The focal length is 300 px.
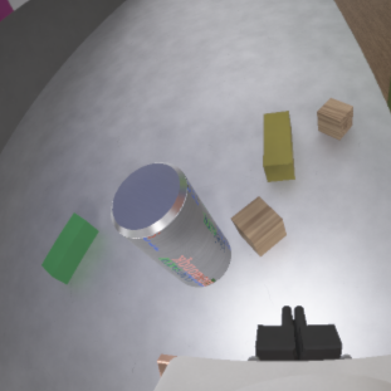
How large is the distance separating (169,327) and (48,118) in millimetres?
625

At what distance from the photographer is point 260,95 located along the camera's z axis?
1.399 feet

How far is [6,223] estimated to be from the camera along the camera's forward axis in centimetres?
50.5

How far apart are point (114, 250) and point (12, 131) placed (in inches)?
25.17

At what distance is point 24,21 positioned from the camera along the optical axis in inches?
29.15

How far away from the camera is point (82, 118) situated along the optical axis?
23.57 inches

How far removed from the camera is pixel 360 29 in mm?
1884

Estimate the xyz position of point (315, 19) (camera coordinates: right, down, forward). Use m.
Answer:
(0.240, -0.395, 0.534)

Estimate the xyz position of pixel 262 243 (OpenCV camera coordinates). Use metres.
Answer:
(0.061, 0.045, 0.268)

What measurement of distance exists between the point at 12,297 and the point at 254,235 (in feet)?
1.300

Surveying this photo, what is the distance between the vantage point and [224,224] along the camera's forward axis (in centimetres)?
32.2

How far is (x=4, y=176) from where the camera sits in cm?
61.8

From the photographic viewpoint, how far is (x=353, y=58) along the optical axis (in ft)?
1.351

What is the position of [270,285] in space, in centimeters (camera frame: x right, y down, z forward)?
(6.9, 8.6, 26.4)

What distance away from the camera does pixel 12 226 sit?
49.0cm
